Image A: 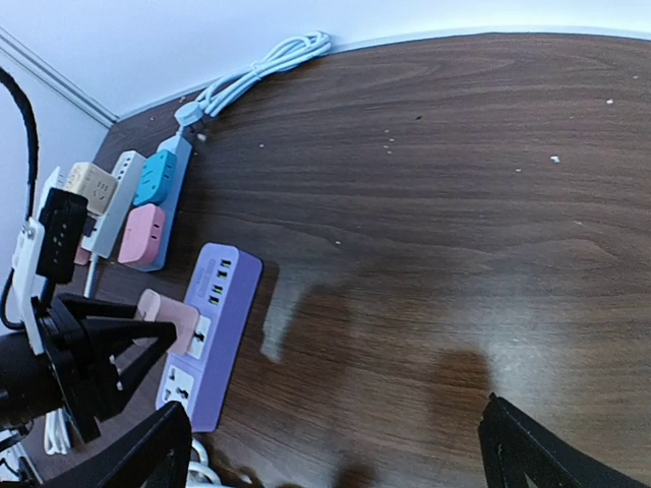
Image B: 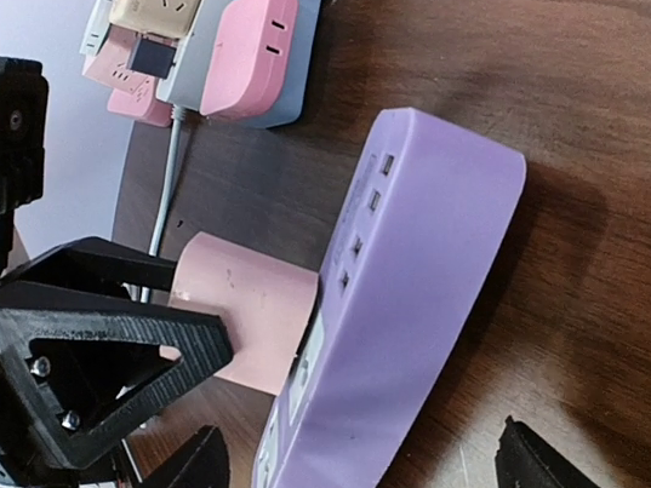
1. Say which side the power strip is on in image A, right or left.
left
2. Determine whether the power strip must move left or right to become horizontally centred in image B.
left
